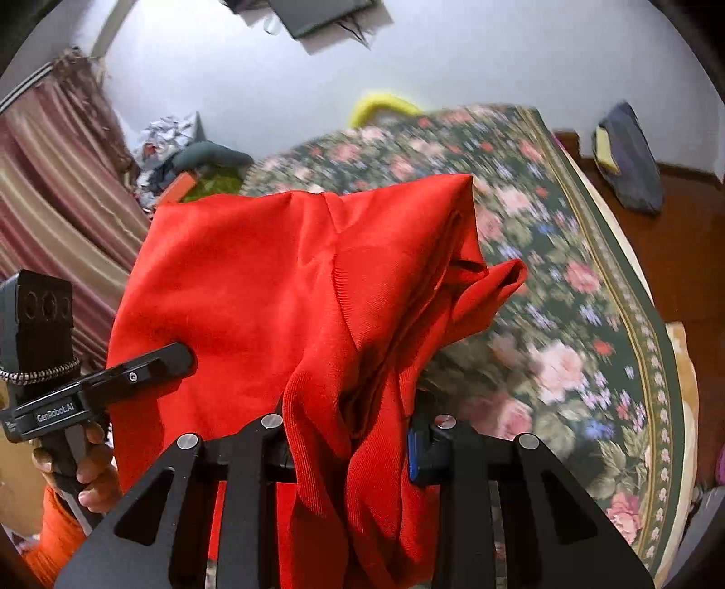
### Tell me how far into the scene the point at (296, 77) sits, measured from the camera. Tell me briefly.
Measured from the camera, the point at (296, 77) is 990mm away.

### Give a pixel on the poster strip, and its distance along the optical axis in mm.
I don't see a poster strip.

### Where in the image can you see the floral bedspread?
(567, 317)

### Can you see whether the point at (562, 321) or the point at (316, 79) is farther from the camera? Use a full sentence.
Given the point at (562, 321) and the point at (316, 79), the farther one from the lens is the point at (316, 79).

